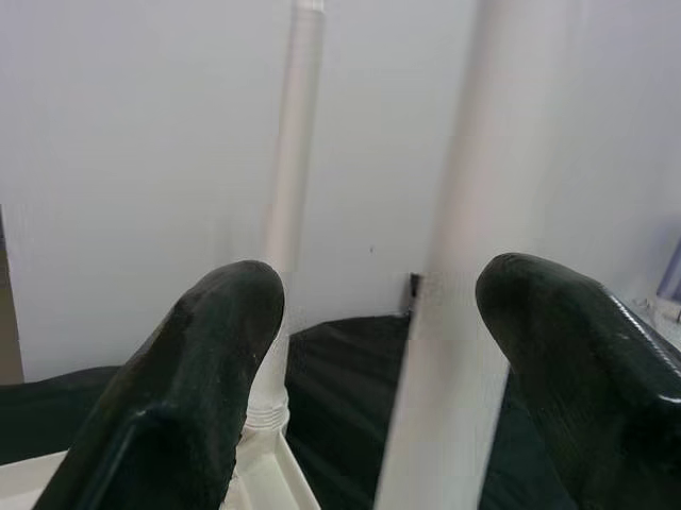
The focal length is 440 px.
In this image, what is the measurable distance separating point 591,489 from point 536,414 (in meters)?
0.01

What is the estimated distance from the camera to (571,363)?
0.07 metres

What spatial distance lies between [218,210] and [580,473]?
21.08 inches

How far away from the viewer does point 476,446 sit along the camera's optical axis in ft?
0.42

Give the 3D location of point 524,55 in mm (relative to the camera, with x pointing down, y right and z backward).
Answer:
(-51, 45, -111)

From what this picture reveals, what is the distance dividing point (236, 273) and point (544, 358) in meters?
0.06

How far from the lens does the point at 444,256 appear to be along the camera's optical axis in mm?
121

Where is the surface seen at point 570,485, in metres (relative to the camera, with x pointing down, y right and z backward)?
(0.035, 0.034, -0.067)

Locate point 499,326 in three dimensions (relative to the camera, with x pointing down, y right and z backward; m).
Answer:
(0.015, 0.033, -0.094)

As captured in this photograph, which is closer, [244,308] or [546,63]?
[244,308]

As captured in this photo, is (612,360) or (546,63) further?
(546,63)

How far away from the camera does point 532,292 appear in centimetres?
8.2

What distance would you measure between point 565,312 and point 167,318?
6.3 centimetres

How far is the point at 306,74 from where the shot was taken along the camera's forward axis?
294 mm

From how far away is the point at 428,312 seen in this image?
124 millimetres

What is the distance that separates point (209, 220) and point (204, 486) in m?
0.52

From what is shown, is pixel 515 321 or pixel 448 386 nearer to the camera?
pixel 515 321

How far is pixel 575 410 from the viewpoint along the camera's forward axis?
6.5 centimetres

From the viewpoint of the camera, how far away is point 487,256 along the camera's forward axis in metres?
0.12

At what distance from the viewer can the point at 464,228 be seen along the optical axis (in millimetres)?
117

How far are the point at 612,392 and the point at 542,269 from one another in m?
0.03

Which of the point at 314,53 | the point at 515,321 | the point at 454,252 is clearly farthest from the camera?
the point at 314,53

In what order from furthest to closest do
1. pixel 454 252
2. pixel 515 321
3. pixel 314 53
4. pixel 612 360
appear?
1. pixel 314 53
2. pixel 454 252
3. pixel 515 321
4. pixel 612 360
